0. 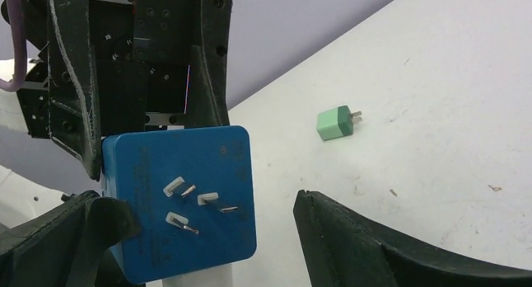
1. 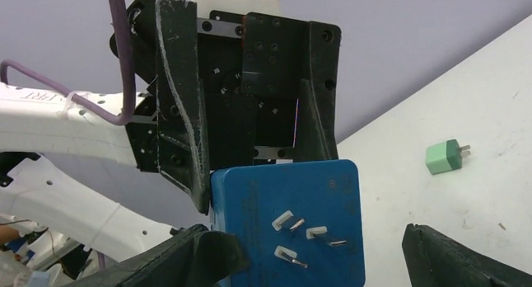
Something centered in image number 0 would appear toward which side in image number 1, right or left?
Right
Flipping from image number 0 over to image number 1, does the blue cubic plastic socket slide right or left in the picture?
Right
